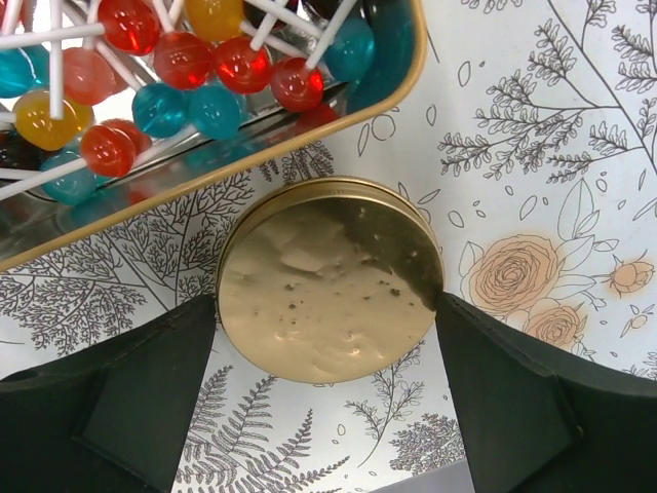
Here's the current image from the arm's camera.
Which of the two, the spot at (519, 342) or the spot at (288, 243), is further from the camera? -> the spot at (288, 243)
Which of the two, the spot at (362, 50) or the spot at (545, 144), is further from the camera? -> the spot at (545, 144)
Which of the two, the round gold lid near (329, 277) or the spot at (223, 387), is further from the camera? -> the spot at (223, 387)
